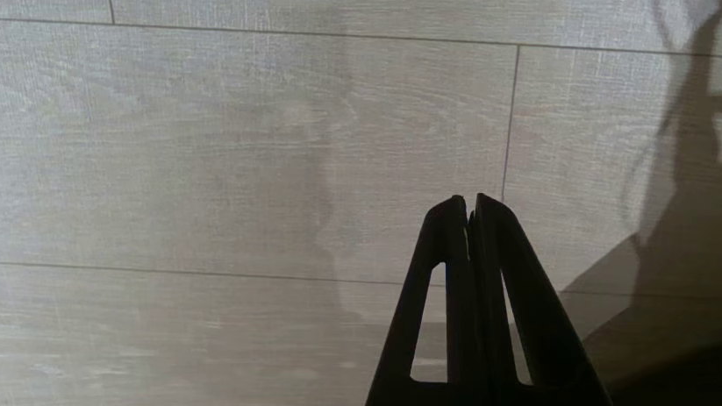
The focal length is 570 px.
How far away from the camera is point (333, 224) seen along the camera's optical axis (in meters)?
0.462

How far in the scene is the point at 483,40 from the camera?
0.399 meters

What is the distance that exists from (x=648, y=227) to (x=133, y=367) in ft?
1.530

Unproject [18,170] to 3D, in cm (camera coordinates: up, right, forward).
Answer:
(2.5, -26.7, 48.1)

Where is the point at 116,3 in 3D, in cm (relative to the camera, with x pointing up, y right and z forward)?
(13.8, -16.7, 42.3)

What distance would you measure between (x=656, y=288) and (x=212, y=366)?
394 millimetres

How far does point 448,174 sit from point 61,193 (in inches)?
12.15

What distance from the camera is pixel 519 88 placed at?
0.407 m

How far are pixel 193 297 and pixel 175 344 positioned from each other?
5.4 cm

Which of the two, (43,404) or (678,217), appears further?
(43,404)

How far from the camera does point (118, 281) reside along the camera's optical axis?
507mm

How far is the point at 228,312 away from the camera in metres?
0.504

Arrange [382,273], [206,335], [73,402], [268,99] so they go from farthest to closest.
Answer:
[73,402] → [206,335] → [382,273] → [268,99]

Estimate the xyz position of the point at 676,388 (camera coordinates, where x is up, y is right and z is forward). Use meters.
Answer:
(-0.154, 0.264, 0.446)

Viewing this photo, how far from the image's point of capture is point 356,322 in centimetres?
49.3

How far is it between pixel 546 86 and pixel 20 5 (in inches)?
14.71

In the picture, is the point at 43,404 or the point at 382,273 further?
the point at 43,404

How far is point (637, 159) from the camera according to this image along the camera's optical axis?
0.413m

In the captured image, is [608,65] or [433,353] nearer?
[608,65]

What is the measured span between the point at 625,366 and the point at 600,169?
185 mm

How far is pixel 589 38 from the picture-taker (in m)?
0.389

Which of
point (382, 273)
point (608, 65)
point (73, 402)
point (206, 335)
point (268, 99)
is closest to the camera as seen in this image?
point (608, 65)

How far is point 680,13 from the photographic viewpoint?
375 mm
